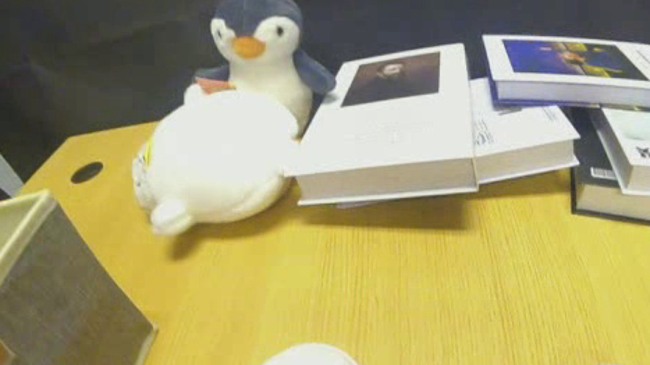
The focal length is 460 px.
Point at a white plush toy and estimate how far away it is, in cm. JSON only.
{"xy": [213, 159], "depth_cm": 41.6}
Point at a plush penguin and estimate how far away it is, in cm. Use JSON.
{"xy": [256, 27], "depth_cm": 44.3}
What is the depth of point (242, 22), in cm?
44.5
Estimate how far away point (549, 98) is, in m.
0.398
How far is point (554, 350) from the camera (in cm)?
26.4
